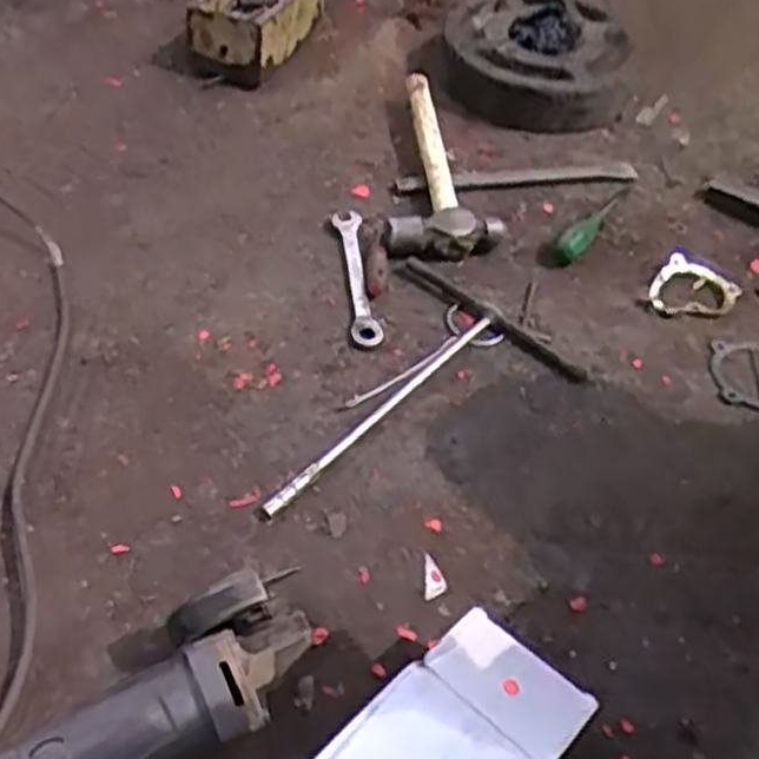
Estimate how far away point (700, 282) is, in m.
0.953
